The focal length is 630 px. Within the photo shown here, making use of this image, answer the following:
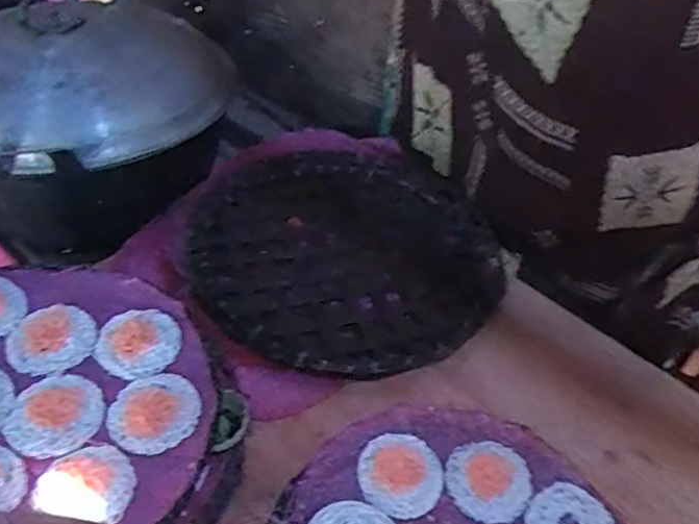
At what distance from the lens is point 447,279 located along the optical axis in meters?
0.828

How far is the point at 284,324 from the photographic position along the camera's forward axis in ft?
2.370

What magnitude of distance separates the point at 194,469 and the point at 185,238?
0.343m

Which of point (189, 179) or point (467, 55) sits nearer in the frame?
point (467, 55)

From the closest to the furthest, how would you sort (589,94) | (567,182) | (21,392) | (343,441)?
(21,392) < (343,441) < (589,94) < (567,182)

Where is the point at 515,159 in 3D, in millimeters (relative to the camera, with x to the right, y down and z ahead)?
(220, -135, 844)

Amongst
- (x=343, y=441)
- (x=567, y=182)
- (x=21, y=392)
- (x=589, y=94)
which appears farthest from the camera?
(x=567, y=182)

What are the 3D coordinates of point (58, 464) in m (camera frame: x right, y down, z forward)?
(-0.244, 0.170, 0.529)

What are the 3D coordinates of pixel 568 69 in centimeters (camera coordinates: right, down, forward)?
(24.7, -21.8, 71.8)

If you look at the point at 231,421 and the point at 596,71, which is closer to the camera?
the point at 231,421

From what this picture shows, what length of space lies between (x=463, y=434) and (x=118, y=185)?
1.759 ft

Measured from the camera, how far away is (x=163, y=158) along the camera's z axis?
0.825m

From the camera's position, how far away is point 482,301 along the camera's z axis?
0.804 metres

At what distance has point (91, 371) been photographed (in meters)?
0.603

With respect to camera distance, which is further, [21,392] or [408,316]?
[408,316]

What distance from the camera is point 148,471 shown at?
1.771 feet

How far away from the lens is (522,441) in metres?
0.659

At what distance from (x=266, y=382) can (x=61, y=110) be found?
43.1cm

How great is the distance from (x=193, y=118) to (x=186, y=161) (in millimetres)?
66

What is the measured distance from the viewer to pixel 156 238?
2.655ft

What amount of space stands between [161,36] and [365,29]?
38.4 centimetres

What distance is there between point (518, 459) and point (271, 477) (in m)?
0.247

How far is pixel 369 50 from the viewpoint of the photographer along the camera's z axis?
47.49 inches
